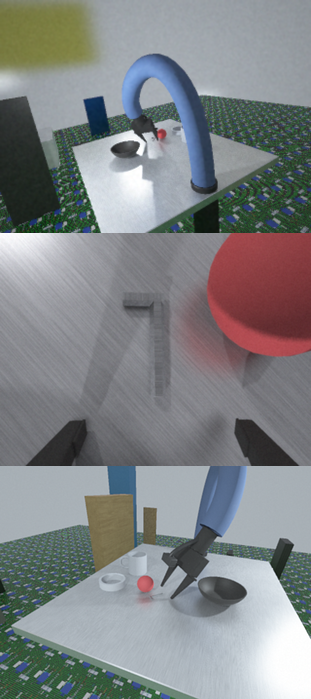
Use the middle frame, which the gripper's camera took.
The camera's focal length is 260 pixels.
Operator: does the camera sit more than 6 cm from the point at (x=171, y=368)
(yes/no)
Robot: Yes
Operator: Is the point at (x=291, y=431) in excess of 6 cm from the lens? (yes/no)
Robot: Yes
Operator: What's the range from the camera to the ball at (x=263, y=292)? Give it in cm. Reply in plain English.
Robot: The camera is separated from the ball at (x=263, y=292) by 8.0 cm.
Operator: which is nearer, the point at (x=266, y=372) or the point at (x=217, y=303)
Reply in plain English.
Robot: Looking at the point at (x=266, y=372) and the point at (x=217, y=303), what sits nearer the lens is the point at (x=217, y=303).
Operator: Can you estimate how far the point at (x=291, y=431) is from the point at (x=48, y=401)? Give it in cm. Reply in plain English.
Robot: The Euclidean distance from the point at (x=48, y=401) to the point at (x=291, y=431) measures 11.3 cm.
Operator: How far is the point at (x=264, y=387) from me, looking through this camera? Give it in cm. Reply in plain English.
Robot: Relative to the camera, the point at (x=264, y=387) sits at a depth of 12.4 cm.
